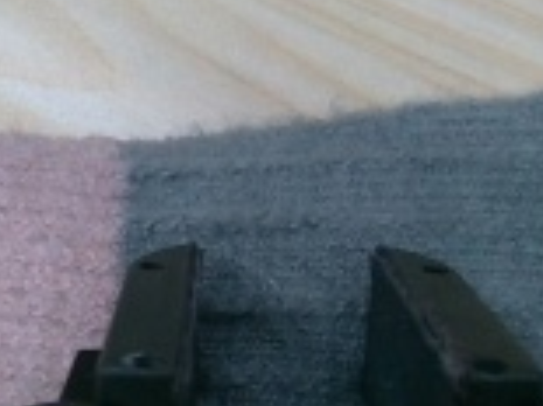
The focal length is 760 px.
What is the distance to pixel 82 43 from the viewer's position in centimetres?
14.7

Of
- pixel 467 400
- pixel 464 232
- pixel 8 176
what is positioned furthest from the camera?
pixel 8 176

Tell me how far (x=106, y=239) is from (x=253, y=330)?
3.7 centimetres

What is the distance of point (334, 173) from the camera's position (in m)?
0.119

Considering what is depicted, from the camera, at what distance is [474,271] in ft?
0.352

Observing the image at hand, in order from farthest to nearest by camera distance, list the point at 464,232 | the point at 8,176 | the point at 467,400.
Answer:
the point at 8,176 → the point at 464,232 → the point at 467,400

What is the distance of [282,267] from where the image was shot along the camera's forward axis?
10.8 cm

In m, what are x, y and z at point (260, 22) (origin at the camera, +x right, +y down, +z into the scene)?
(-0.002, -0.035, 0.149)

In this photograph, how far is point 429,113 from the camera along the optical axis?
0.139m

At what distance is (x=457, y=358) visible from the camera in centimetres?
7.1

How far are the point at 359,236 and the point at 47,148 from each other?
2.38 inches

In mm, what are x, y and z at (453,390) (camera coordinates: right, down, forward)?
(16, 17, 70)

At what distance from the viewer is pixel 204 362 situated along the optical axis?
0.100m

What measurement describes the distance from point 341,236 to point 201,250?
0.020m

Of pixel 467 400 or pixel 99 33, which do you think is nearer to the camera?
pixel 467 400

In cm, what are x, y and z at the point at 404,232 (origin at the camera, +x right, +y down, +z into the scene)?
(1.9, 0.4, 11.2)

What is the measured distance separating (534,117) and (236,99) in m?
0.053

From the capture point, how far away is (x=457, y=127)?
13.5 cm

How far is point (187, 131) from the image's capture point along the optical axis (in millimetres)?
138

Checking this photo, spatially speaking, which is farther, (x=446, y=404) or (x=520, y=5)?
(x=520, y=5)

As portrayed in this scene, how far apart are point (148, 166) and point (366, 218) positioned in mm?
42

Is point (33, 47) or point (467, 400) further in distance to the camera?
point (33, 47)

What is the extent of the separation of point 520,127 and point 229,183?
0.176ft
